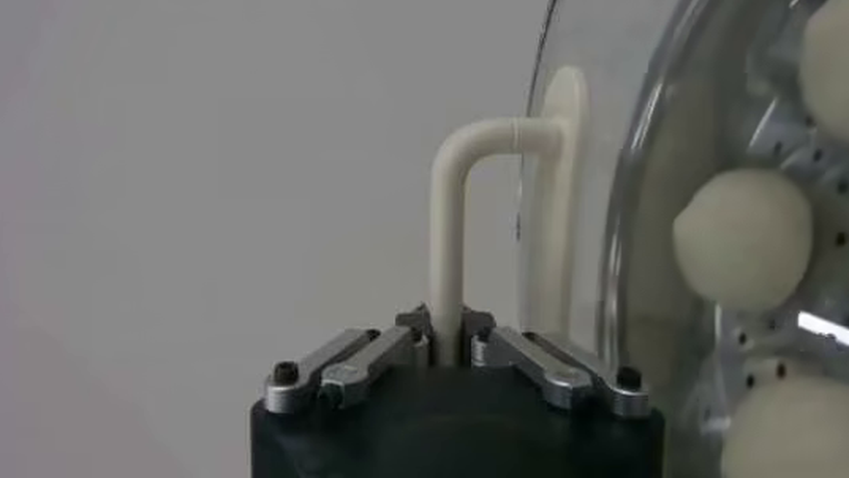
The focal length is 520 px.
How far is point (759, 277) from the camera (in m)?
0.243
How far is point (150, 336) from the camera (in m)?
0.586
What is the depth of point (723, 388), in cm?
27.3
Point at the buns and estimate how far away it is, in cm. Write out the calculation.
Position in the image: (743, 238)
Opposite edges: (702, 295), (791, 182)
Apparent span = sqrt((791 - 702)^2 + (295 - 182)^2) = 144 px
True span: about 7.0 cm
Depth = focal length * true span / apparent span = 520 * 7.0 / 144 = 25.3 cm
